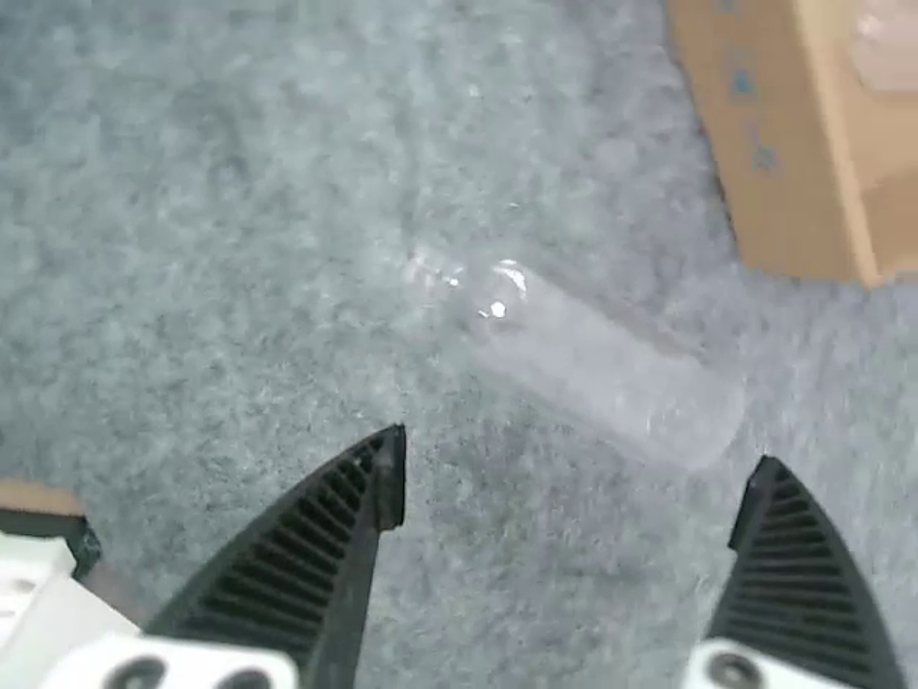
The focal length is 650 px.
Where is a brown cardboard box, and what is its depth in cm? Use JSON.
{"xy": [814, 150], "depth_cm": 17.6}
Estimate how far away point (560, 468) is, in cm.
23.3
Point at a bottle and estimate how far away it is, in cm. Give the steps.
Location: (617, 376)
Opposite edges: (541, 401), (596, 304)
Apparent size = √((596 - 541)² + (401 - 304)²) = 112 px
Real size ≈ 3.9 cm
Distance from the camera = focal length × real size / apparent size = 650 × 3.9 / 112 = 22.6 cm
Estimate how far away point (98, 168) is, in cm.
17.4
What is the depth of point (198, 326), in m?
0.189
